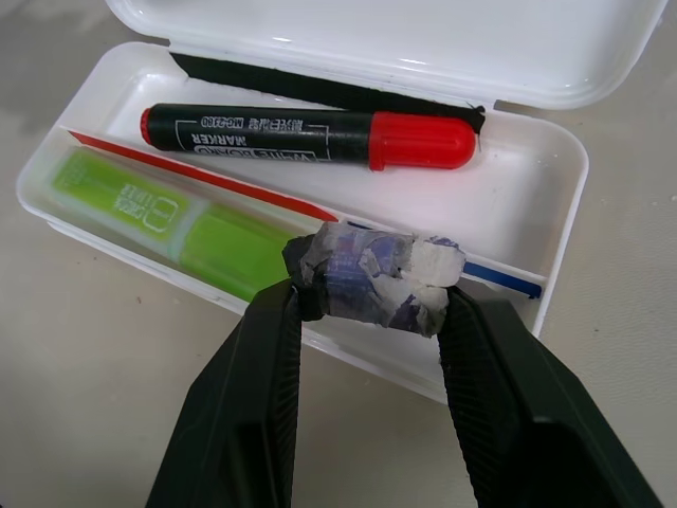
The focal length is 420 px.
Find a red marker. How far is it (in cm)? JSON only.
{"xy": [379, 140], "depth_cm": 13.6}
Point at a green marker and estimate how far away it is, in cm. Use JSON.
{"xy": [219, 243], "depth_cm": 14.0}
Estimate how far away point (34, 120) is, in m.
0.212
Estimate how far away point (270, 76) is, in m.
0.160
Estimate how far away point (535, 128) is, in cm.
13.5
